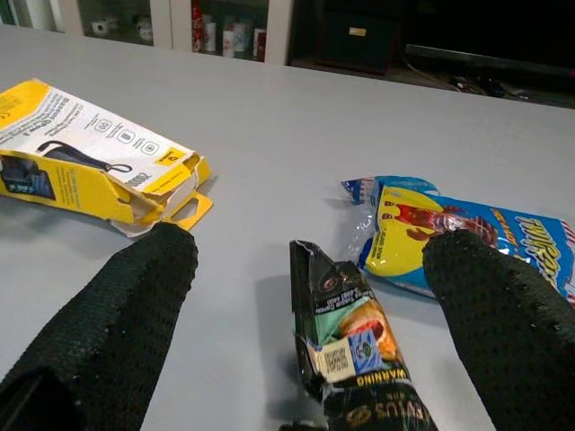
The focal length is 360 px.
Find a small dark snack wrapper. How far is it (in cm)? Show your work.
Position in the image: (352, 365)
Edges: (299, 365), (388, 324)
Size in the image = sqrt((388 - 299)^2 + (365 - 324)^2) = 98 px
Actual size ≈ 4.7 cm
Depth = focal length * actual size / size in the image = 360 * 4.7 / 98 = 17.3 cm
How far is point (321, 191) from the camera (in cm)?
32.0
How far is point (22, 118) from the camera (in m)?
0.308
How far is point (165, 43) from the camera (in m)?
1.101
